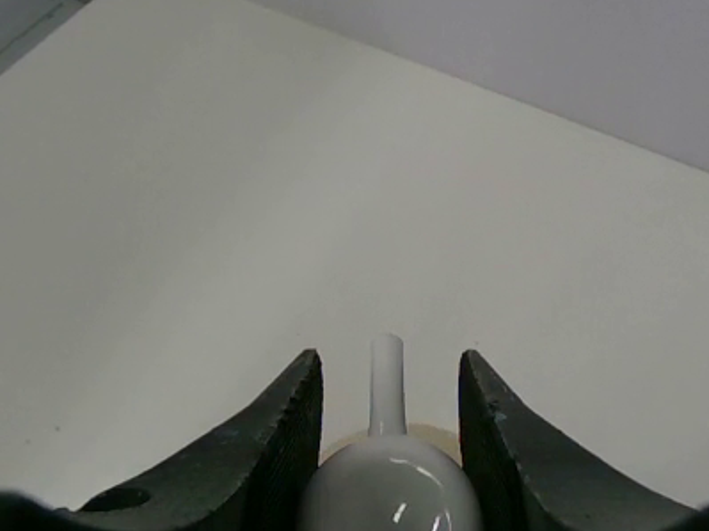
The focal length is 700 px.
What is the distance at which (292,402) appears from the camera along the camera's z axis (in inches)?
4.45

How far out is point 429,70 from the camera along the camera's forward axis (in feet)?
1.877

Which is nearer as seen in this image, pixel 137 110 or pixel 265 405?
pixel 265 405

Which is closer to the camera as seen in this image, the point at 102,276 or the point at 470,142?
the point at 102,276

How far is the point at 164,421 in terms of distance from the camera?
430mm

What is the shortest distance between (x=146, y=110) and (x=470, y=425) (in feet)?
1.669

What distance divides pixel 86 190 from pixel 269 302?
0.591 feet

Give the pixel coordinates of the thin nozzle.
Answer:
[388,380]

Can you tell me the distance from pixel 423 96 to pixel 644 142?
0.174 metres

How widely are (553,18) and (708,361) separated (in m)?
0.247

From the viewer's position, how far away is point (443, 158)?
52.0 centimetres

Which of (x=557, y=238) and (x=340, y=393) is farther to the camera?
(x=557, y=238)

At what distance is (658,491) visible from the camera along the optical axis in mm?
375

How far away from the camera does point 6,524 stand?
0.126 ft

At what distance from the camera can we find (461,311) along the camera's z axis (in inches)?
17.69

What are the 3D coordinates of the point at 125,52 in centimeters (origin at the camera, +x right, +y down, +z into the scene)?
(-19.9, -18.6, 62.2)

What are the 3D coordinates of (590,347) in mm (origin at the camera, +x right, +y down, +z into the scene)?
(148, 51, 426)

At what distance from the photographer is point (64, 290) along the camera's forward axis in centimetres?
49.0
